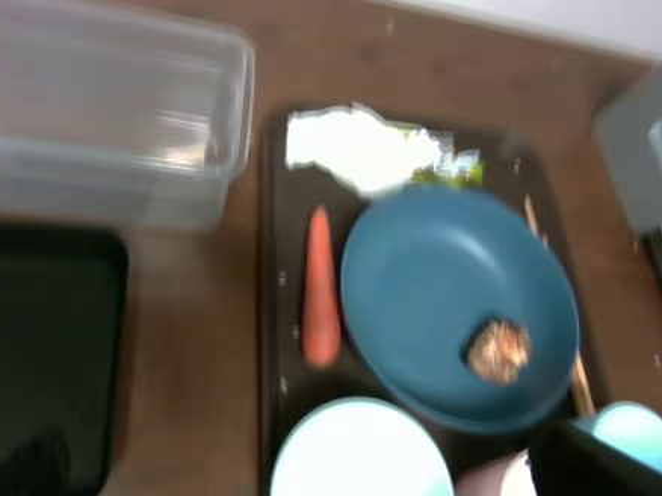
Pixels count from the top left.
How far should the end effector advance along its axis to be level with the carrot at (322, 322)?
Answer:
9.4 in
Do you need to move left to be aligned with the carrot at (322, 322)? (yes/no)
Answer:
no
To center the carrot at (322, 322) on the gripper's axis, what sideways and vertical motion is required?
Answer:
right: 0.5 in and down: 4.8 in
